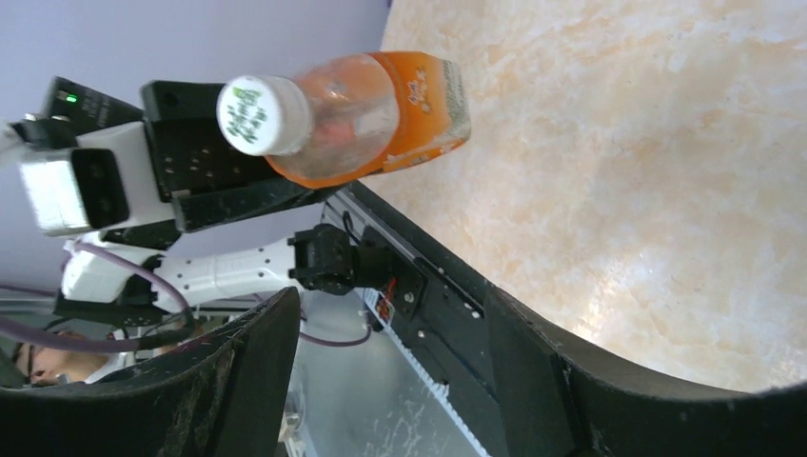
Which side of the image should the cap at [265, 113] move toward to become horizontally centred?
right
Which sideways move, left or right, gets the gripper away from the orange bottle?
right
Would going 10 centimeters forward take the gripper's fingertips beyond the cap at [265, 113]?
yes
